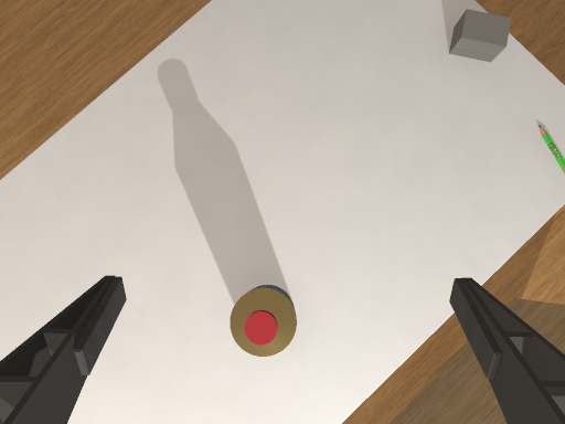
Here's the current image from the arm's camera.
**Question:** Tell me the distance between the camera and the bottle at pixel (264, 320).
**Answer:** 41.0 centimeters.

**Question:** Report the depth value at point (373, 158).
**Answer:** 58.2 centimeters.

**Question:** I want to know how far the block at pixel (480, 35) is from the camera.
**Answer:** 55.7 centimeters.

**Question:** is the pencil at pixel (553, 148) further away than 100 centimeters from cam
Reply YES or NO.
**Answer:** NO.

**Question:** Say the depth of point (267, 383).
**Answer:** 54.8 centimeters.

